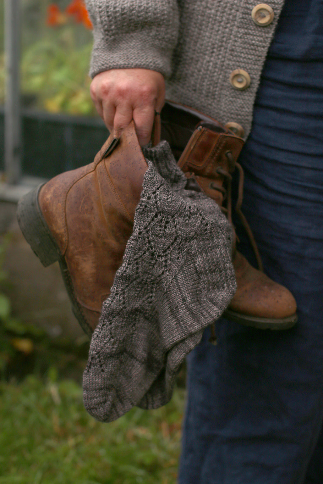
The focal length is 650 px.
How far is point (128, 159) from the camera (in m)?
0.687
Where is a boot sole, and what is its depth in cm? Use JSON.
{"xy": [46, 246], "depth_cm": 76.4}
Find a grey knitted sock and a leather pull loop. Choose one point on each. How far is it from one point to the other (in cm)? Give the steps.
Grey knitted sock: at (158, 293), depth ≈ 68.8 cm
Leather pull loop: at (156, 129), depth ≈ 72.5 cm
Gap in the image plane ≈ 17.8 cm
Depth gap = 72.5 − 68.8 = 3.7 cm
Straight-line distance = √(gap in the image plane² + depth gap²) = √(17.8² + 3.7²) = 18.2 cm
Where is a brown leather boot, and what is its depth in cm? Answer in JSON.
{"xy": [215, 182], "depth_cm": 77.6}
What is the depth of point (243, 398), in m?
0.837
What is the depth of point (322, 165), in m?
0.732
